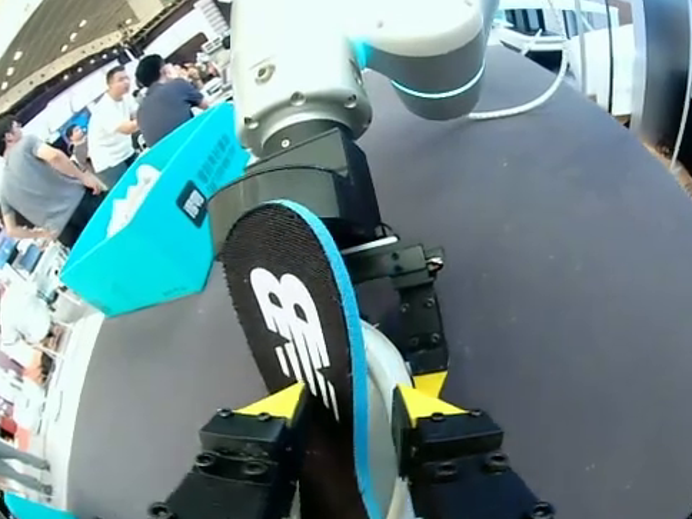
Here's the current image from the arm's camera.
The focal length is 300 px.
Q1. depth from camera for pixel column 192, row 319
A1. About 0.347 m.

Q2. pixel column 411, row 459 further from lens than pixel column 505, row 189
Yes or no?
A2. No.

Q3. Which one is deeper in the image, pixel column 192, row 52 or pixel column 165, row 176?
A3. Pixel column 192, row 52.

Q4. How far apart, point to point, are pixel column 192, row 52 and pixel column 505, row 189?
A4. About 7.009 m.

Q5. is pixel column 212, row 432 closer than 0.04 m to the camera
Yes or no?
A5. No.

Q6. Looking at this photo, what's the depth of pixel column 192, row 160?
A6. About 0.392 m.

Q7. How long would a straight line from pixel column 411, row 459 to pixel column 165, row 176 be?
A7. About 0.404 m.

